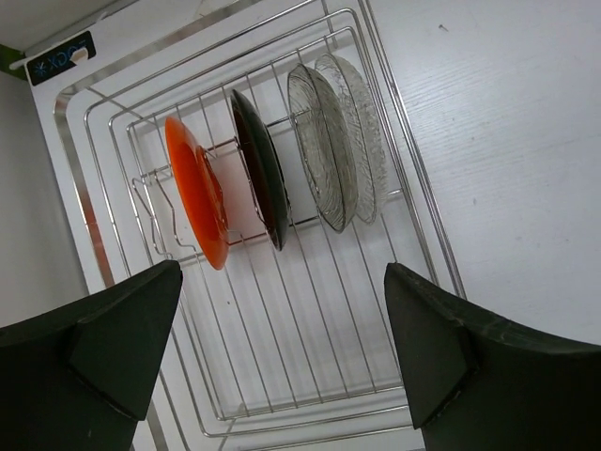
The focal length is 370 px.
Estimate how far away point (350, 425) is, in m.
0.416
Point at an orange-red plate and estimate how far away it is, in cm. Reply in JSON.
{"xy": [199, 188], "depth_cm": 29.8}
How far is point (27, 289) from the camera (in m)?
0.455
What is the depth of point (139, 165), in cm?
45.4
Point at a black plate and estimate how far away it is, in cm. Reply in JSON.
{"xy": [257, 147], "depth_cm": 27.8}
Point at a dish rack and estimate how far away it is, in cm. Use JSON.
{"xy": [283, 349], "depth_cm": 42.9}
